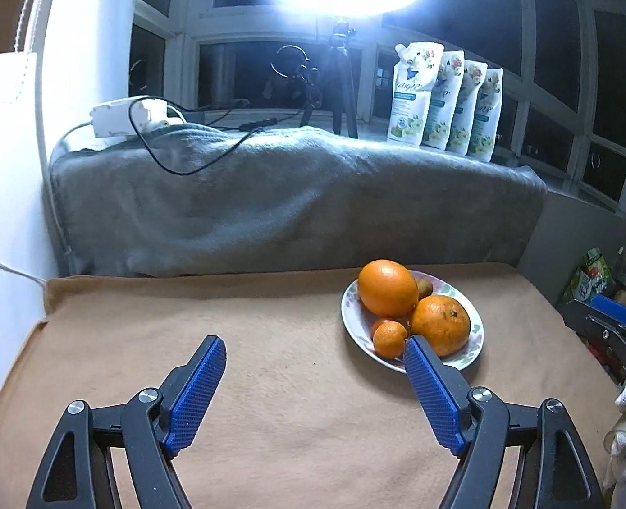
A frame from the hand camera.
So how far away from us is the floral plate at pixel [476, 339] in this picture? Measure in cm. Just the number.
27.1
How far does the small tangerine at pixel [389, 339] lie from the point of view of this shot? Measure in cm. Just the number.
24.6
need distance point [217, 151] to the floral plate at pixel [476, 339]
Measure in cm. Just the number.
36.8
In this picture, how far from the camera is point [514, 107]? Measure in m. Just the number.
0.998
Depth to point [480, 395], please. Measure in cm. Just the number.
6.7
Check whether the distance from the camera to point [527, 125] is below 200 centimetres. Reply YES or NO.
YES
